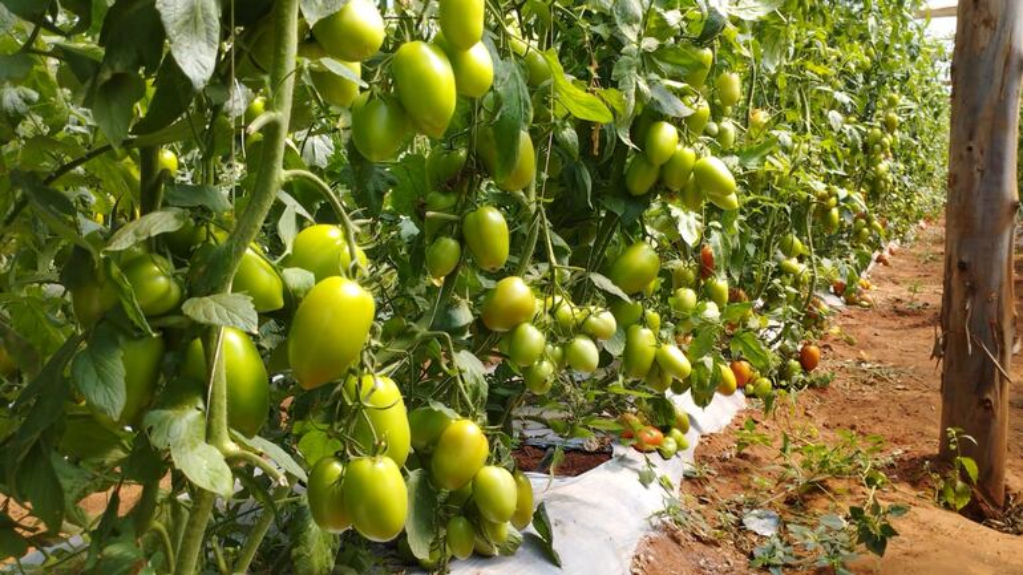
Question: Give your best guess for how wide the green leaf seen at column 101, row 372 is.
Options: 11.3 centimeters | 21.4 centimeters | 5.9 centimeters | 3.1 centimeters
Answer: 3.1 centimeters

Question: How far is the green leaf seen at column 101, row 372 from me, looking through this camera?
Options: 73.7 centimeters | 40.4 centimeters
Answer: 73.7 centimeters

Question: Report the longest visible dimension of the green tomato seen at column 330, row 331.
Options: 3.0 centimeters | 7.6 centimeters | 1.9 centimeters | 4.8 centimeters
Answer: 7.6 centimeters

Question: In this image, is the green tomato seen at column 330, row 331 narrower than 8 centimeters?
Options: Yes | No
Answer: Yes

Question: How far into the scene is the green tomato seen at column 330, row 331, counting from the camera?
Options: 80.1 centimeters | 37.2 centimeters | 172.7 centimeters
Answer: 80.1 centimeters

